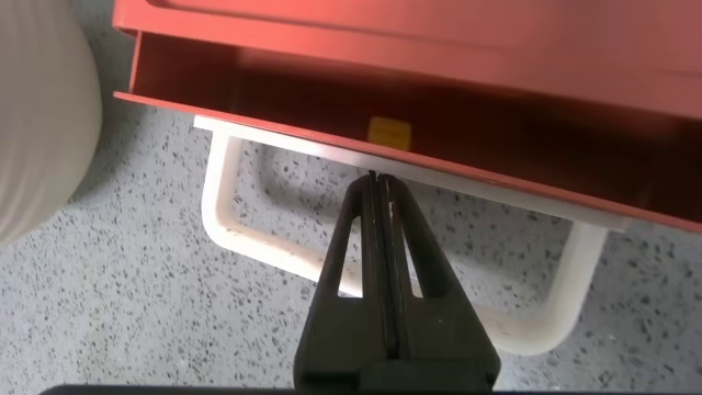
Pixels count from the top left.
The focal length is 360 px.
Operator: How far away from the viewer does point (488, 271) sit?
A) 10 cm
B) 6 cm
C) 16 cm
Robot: C
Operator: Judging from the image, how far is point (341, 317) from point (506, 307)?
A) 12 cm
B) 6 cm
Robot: A
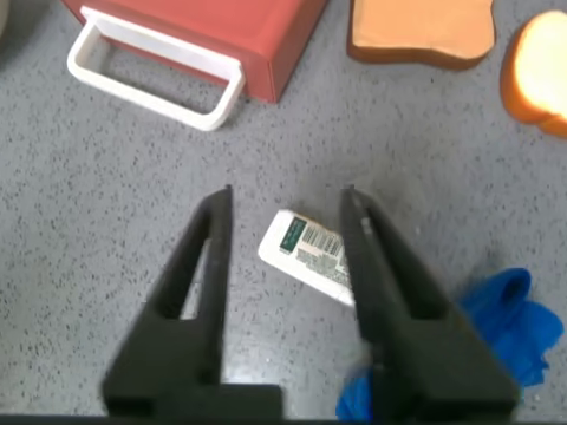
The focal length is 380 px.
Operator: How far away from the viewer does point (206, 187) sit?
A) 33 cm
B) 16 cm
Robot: A
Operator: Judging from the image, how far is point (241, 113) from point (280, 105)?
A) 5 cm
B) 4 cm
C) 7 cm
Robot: B
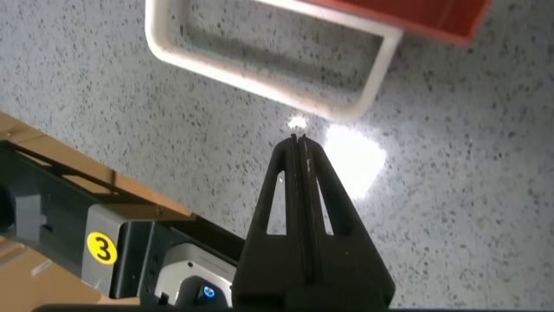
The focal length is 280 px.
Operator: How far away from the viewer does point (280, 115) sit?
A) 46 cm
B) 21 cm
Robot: B
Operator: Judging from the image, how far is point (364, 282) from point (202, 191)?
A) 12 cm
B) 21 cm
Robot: B
